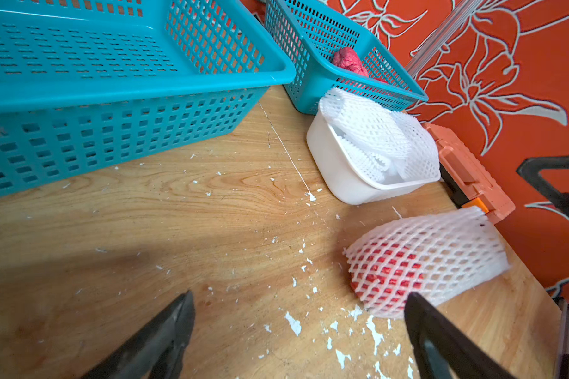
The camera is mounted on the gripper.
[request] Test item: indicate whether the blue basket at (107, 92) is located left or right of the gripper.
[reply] Left.
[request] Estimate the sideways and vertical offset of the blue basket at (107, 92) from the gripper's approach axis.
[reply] Left by 9.6 cm and up by 7.8 cm.
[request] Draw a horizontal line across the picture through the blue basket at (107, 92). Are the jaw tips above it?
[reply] No.
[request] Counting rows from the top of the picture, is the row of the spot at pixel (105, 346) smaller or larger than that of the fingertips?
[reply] Larger.
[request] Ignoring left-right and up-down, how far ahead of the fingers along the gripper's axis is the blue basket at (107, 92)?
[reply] ~5.0 cm.
